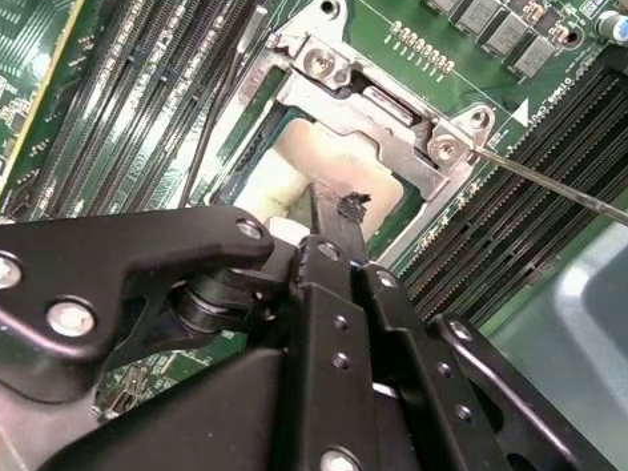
Checking: how far is the surface at [21, 390] from the silver cpu cover at [379, 105], in m? Leave out the unit.
Answer: 0.121
From the camera, how far is the surface at [8, 204], in m? Leave out the unit.
Answer: 0.144
Of the surface at [390, 252] and the surface at [535, 68], is the latter farther from the camera?
Answer: no
Does the surface at [543, 250] sit beyond the 0.4 metres mark from the camera?
Answer: no
